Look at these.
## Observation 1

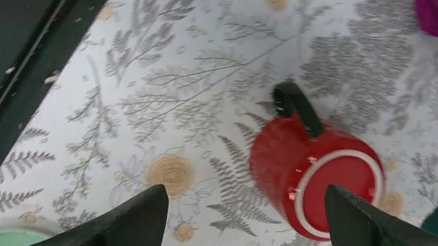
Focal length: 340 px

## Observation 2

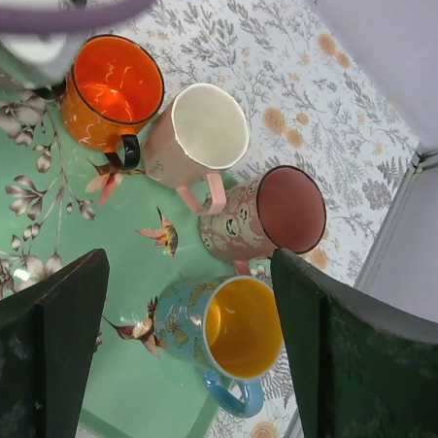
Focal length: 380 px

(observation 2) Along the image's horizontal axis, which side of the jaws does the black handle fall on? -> Left.
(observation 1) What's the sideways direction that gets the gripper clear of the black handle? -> Left.
